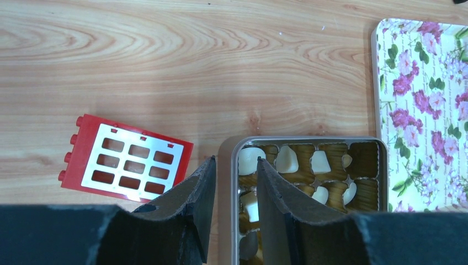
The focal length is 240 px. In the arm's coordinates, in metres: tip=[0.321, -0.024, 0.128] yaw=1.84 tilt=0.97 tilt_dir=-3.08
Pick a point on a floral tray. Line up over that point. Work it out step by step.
Floral tray: at (420, 49)
Spot straight below the gripper: (205, 155)
Error right in the picture ≈ 0.325 m
Error up in the picture ≈ 0.161 m
Picture right, in the arm's axes = (cos(yaw), sin(yaw)) = (cos(1.84), sin(1.84)) = (-0.266, 0.964)
Picture up, in the arm's axes = (-sin(yaw), cos(yaw)) = (-0.964, -0.266)
Move = error right * picture right + error up * picture up = 0.325 * (-0.266, 0.964) + 0.161 * (-0.964, -0.266) = (-0.242, 0.270) m
Target = tip + move = (0.321, -0.024) + (-0.242, 0.270) = (0.079, 0.246) m
Distance to move = sqrt((-0.242)^2 + 0.270^2) = 0.363 m
Lined up before moving (within 0.02 m)? 0.363 >= 0.02, so no
